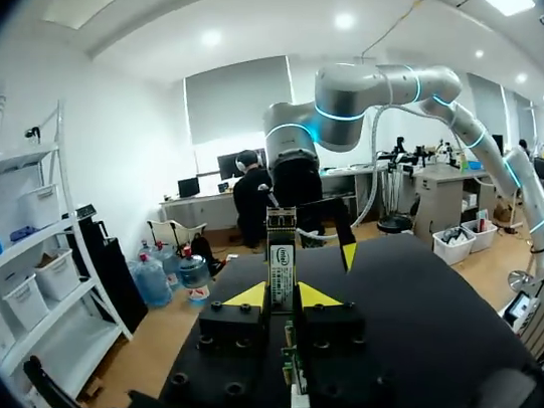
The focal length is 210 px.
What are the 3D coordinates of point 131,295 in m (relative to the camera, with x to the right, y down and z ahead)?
(-1.161, 0.746, 1.330)

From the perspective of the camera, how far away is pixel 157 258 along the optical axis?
173.5 cm

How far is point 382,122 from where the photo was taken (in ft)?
8.704

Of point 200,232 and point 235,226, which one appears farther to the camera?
point 235,226

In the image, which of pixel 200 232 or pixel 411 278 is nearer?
pixel 411 278

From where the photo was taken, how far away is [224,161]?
282.7 cm

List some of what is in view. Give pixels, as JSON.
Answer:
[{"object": "optical module", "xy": [282, 256]}]

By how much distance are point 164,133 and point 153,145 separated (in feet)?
1.219

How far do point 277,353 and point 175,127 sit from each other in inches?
138.80

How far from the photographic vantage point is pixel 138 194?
7.291ft

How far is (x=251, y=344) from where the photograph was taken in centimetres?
6.8

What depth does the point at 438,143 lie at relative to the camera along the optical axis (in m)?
2.274

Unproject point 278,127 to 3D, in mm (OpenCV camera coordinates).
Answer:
(11, -150, 394)

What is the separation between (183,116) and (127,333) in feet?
10.066

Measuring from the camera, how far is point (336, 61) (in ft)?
8.340

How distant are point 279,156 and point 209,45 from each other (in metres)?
2.607

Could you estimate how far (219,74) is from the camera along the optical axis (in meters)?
2.752

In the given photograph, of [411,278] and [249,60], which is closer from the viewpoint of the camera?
[411,278]
